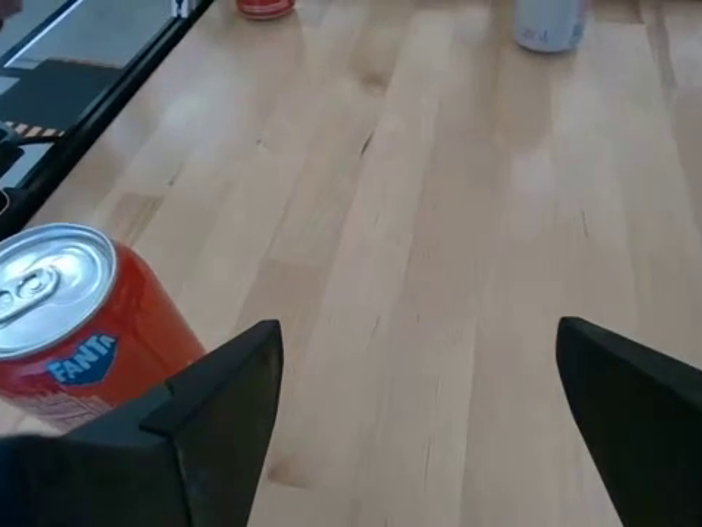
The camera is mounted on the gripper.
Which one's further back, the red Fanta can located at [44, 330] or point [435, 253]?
Point [435, 253].
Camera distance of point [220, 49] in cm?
About 49.3 cm.
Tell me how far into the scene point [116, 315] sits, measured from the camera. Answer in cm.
About 16.0 cm.
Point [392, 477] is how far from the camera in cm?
About 22.9 cm.
